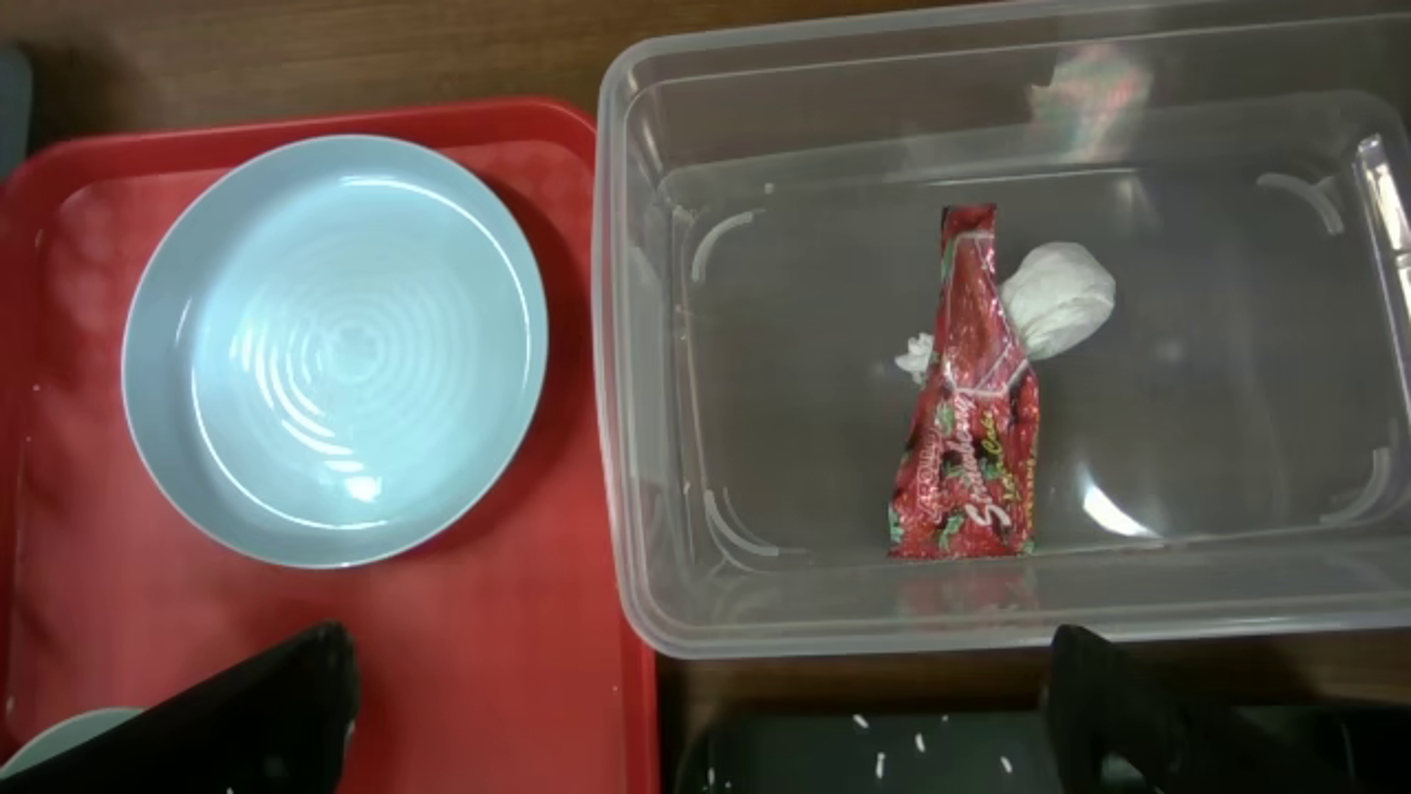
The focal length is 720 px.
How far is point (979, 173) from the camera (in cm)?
30.8
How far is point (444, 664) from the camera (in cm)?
29.5
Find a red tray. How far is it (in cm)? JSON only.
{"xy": [508, 660], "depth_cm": 29.4}
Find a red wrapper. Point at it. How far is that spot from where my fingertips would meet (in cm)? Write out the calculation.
Where the fingertips would meet: pixel (697, 657), depth ≈ 9.5 cm
Red wrapper: pixel (962, 499), depth ≈ 27.1 cm
Ahead = object depth - fingertip depth = 27.1 - 9.5 = 17.6 cm
Right of the fingertips ≈ 10.0 cm
Down from the fingertips ≈ 0.5 cm
Straight-line distance = √(ahead² + right² + down²) = √(17.6² + 10.0² + 0.5²) = 20.2 cm
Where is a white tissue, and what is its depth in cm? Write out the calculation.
Location: (1061, 287)
Opposite edges: (1034, 249), (1082, 338)
Size in the image = √((1082 - 1034)² + (338 - 249)²) = 101 px
Real size ≈ 3.9 cm
Depth = focal length · real size / size in the image = 720 · 3.9 / 101 = 27.8 cm
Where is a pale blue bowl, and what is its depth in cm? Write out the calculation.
Location: (336, 345)
Opposite edges: (179, 508), (493, 194)
Size in the image = √((493 - 179)² + (508 - 194)²) = 444 px
Real size ≈ 18.4 cm
Depth = focal length · real size / size in the image = 720 · 18.4 / 444 = 29.8 cm
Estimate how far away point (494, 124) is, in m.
0.322
